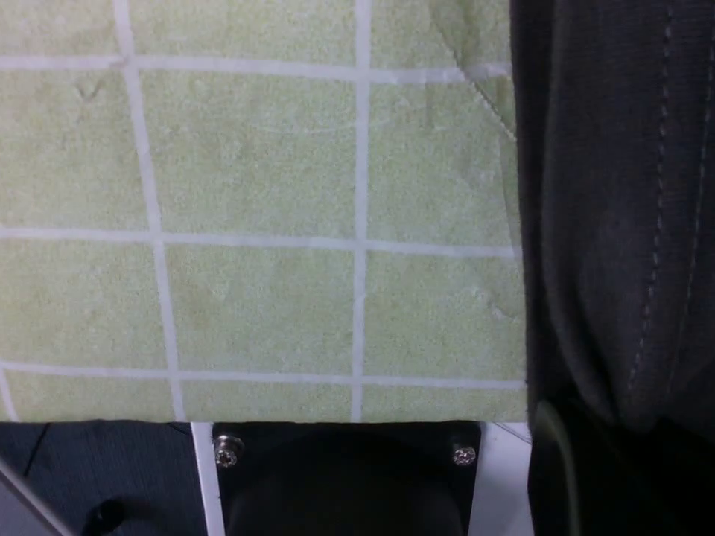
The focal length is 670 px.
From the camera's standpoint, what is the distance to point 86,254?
15.8cm

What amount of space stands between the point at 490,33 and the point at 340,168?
4.1 centimetres

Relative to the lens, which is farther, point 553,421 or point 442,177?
point 442,177

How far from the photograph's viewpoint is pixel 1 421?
0.19 m

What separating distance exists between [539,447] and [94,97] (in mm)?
112

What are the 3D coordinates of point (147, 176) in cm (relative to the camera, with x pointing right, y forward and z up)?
(-4.7, 14.9, 2.0)

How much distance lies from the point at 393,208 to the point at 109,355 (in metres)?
0.08

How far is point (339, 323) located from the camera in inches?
6.60

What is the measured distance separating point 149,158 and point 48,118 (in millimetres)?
22

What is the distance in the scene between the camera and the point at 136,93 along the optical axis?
0.14m

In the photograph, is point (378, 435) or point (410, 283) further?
point (378, 435)

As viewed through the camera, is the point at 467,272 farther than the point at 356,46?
Yes

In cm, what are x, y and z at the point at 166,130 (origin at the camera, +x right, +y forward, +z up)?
(-4.1, 14.4, 2.9)

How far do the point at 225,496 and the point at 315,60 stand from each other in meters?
0.14

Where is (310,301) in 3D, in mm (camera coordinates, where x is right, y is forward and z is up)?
(-12, 165, -8)

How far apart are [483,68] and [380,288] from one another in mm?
56

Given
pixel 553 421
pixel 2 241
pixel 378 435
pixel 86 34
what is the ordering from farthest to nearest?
pixel 378 435 → pixel 2 241 → pixel 86 34 → pixel 553 421

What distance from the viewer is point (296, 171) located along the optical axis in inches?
5.89

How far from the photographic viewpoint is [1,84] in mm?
139

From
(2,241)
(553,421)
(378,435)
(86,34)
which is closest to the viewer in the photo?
(553,421)

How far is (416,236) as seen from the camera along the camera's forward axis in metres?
0.16

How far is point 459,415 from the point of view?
18.2 cm

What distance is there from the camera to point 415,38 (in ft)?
0.44
